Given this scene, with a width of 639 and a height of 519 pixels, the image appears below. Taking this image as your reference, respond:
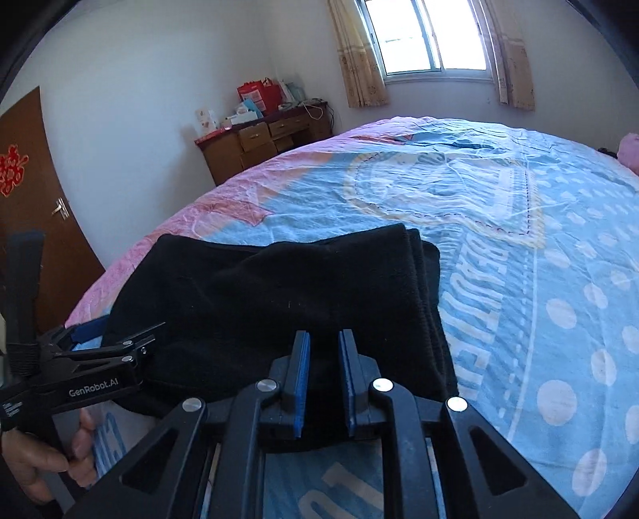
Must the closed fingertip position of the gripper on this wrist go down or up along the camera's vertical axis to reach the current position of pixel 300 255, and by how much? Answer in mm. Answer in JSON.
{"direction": "up", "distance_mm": 49}

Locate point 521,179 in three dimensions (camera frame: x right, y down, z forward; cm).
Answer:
(31.9, -15.2, 27.2)

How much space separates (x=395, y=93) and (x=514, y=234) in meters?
2.098

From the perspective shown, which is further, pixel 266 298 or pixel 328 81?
pixel 328 81

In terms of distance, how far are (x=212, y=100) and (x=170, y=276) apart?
2.252 metres

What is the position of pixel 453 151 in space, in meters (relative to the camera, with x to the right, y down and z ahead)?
(0.280, -0.262, 0.419)

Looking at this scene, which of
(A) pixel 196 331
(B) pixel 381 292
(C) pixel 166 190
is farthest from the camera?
(C) pixel 166 190

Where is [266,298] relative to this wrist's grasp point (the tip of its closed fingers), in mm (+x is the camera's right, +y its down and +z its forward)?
(-36, -22, 21)

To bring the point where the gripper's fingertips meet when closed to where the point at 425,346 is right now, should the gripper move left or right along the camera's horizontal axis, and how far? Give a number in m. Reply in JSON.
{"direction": "right", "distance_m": 0.042}

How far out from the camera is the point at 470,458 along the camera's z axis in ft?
0.134

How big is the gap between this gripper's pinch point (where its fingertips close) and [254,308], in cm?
4.9

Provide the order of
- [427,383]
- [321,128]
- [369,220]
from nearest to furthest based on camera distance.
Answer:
[427,383], [369,220], [321,128]

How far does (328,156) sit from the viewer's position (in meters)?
0.466

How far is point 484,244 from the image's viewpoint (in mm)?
188

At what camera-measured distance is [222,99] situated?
5.471 ft

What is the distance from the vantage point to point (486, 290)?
15.0 centimetres

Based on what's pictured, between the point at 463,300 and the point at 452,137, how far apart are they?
62.6 cm

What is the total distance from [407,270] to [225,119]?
227.0cm

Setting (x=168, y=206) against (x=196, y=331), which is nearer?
(x=196, y=331)

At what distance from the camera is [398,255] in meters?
0.130

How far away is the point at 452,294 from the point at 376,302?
0.253 ft

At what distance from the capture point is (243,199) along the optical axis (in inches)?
15.26

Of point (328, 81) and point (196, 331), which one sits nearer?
point (196, 331)

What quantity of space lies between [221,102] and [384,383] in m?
2.435

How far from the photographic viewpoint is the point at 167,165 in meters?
1.527

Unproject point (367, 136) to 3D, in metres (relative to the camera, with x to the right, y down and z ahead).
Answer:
(0.130, -0.397, 0.617)

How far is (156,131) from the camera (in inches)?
52.96
